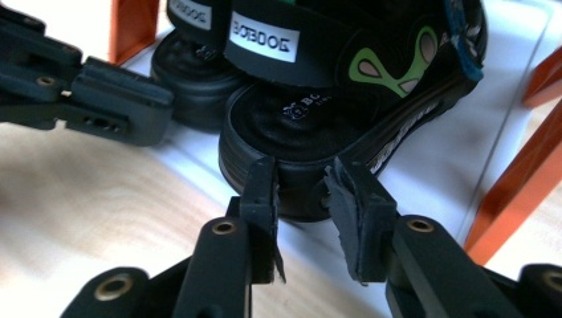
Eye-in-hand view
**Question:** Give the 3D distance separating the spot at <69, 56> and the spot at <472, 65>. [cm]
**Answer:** 18.6 centimetres

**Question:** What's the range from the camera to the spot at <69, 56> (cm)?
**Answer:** 13.9 centimetres

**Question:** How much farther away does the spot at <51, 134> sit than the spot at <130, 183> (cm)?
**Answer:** 2.5 centimetres

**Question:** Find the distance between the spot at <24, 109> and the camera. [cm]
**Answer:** 11.8 centimetres

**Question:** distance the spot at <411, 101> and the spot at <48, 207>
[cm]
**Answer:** 18.9 centimetres

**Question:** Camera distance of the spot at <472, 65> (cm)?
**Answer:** 12.2 centimetres

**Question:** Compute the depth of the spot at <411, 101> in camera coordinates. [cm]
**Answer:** 10.7 centimetres

